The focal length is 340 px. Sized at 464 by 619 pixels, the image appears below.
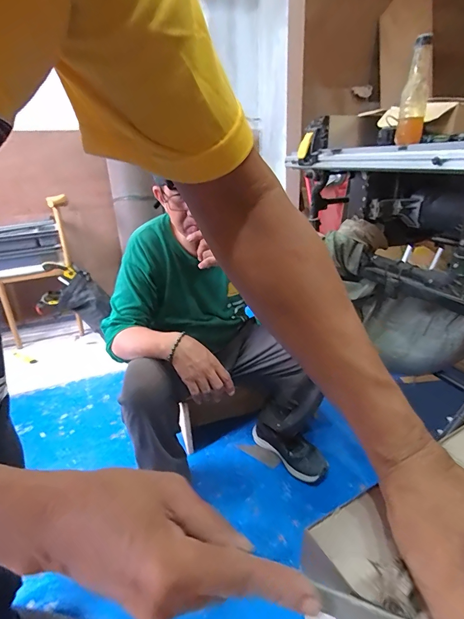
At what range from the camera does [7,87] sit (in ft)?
0.573

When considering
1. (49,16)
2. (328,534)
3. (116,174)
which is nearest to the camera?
(49,16)

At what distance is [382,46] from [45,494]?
283.5cm

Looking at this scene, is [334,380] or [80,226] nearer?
[334,380]

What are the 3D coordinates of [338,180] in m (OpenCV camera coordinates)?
(0.656, -0.795, 2.100)

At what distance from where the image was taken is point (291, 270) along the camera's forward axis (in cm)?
25.3

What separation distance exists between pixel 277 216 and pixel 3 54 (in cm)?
17.9

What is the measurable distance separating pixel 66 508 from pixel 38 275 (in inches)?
67.32

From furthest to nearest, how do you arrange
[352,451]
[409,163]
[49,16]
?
[352,451]
[409,163]
[49,16]

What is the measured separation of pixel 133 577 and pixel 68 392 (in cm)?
145.6

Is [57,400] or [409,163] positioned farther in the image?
[57,400]

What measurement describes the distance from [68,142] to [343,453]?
7.272ft

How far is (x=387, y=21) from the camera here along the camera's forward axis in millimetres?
2117

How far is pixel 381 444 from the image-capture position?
0.226 m

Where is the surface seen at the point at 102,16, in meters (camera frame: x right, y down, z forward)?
(-0.067, -0.151, 0.176)

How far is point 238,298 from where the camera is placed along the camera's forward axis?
3.081 feet

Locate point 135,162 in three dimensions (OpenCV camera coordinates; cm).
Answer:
(-7.2, -11.1, 25.7)

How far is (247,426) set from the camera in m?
1.176

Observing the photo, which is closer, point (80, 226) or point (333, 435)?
point (333, 435)

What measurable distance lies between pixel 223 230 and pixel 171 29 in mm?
127

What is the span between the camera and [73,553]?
195mm

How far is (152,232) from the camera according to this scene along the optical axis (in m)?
0.856

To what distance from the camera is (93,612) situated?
2.324ft
